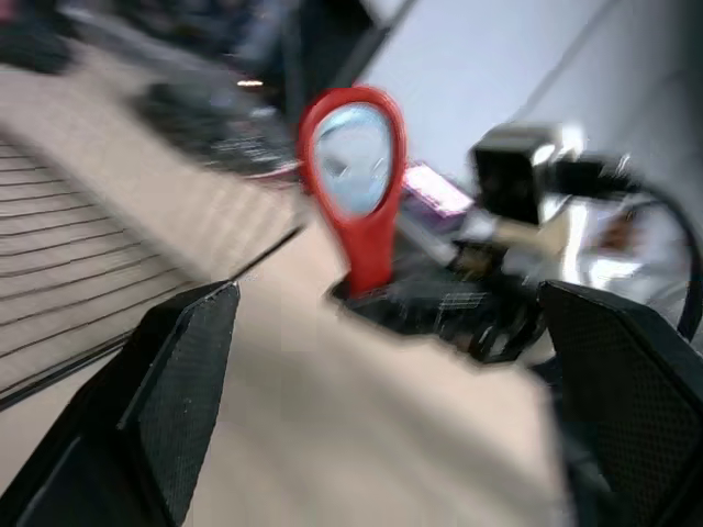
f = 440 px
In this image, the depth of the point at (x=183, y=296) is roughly 8.4cm.
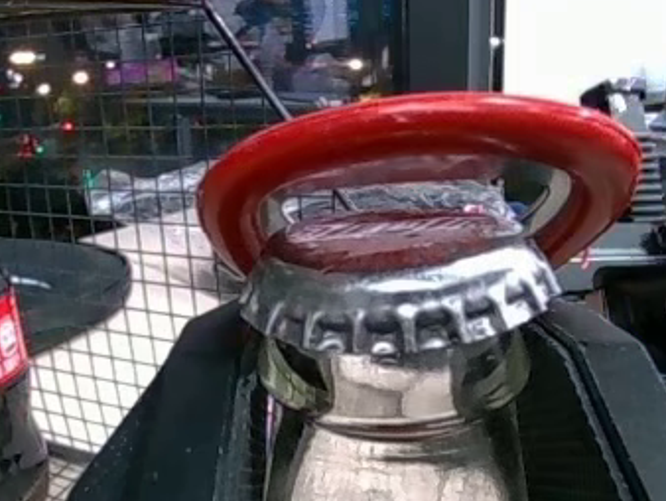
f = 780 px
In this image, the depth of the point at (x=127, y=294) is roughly 54.2cm.
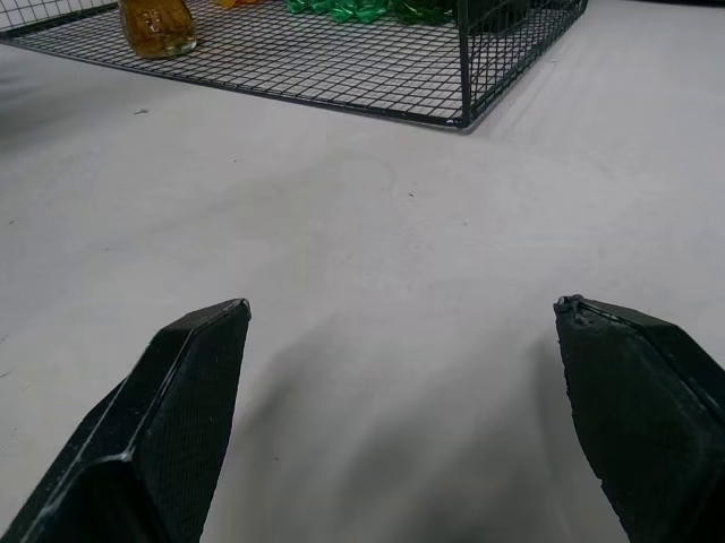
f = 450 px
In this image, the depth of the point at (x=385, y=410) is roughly 11.1cm.
